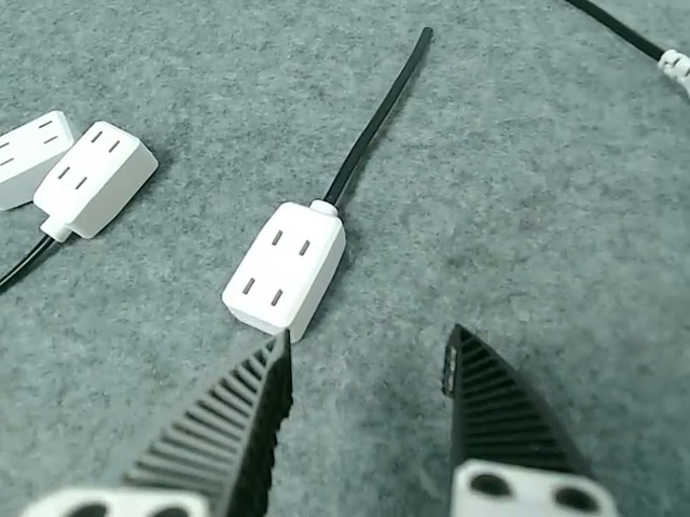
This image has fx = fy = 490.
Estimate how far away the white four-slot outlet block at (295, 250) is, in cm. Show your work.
Real span ≈ 5.3 cm
Endpoints: (255, 327), (321, 201)
Apparent span = √((321 − 255)² + (327 − 201)²) = 142 px
Distance = focal length × real span / apparent span = 490 × 5.3 / 142 = 18.3 cm
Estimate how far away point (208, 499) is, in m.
0.076
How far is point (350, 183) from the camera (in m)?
0.201
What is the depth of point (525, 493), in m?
0.077
